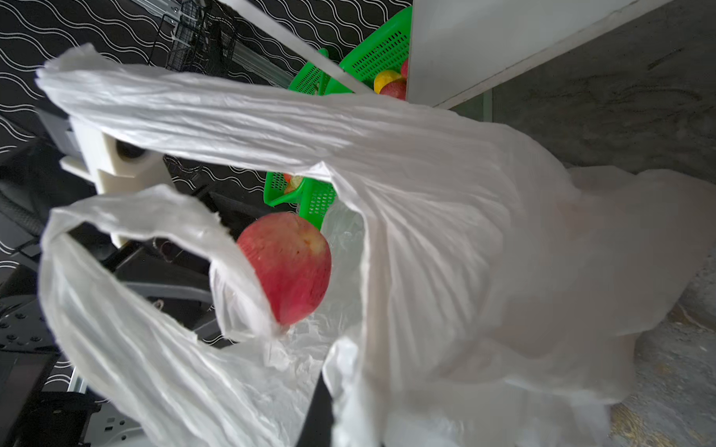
The nearer to the camera, of pixel (315, 146) and pixel (634, 153), is pixel (315, 146).
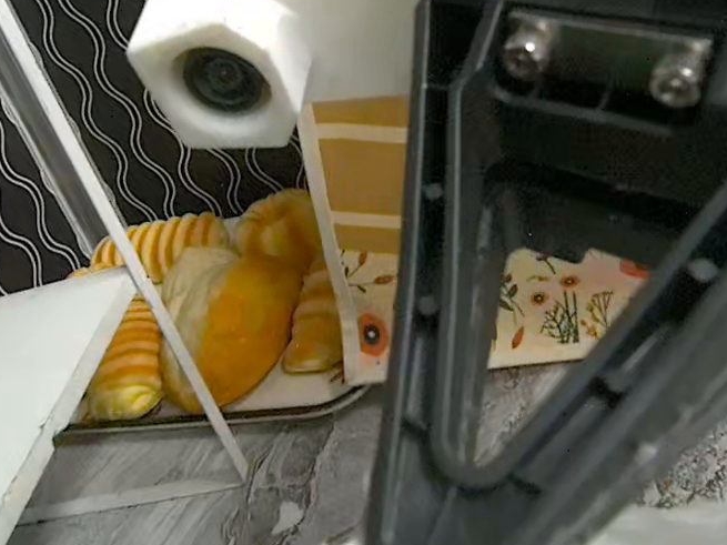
The nearer to the camera, of pixel (77, 308) and pixel (152, 532), is pixel (77, 308).
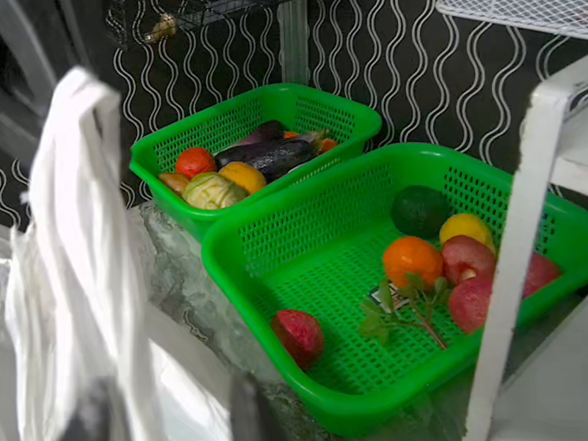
The nearer to the camera, of pixel (56, 124) and pixel (410, 41), is pixel (56, 124).
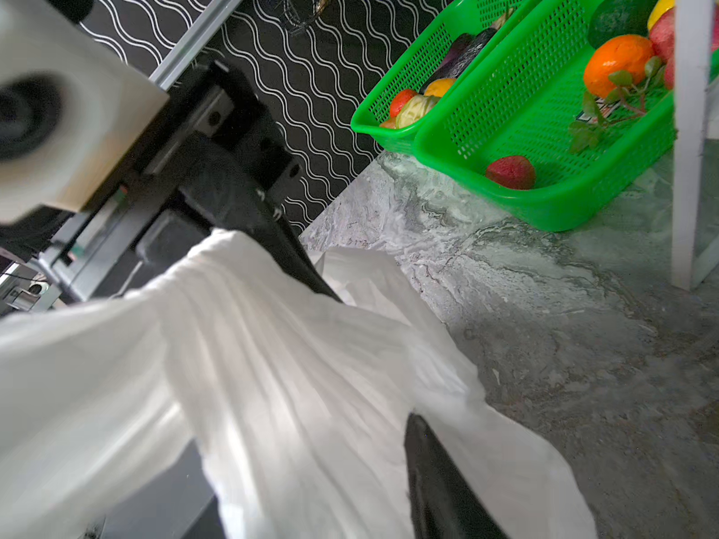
The nearer to the camera, of pixel (334, 114) and pixel (497, 264), is pixel (497, 264).
